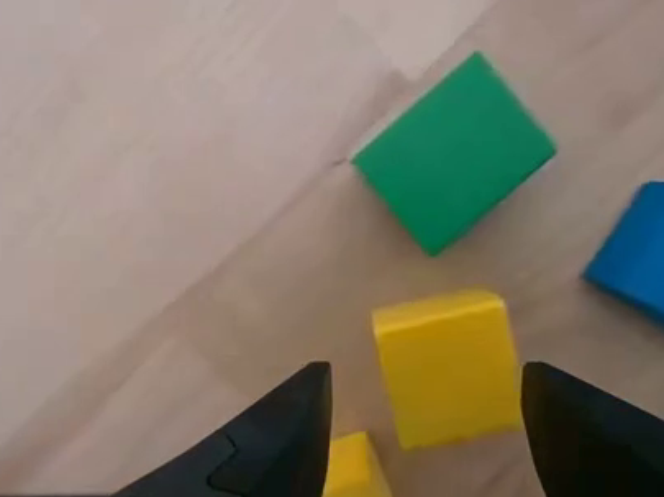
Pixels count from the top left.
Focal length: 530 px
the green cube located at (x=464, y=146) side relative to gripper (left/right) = right
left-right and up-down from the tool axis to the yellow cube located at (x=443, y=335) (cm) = right: 0.5 / up: 0.9
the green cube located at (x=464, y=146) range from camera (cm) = 11.7
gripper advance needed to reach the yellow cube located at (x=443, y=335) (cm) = 0.8
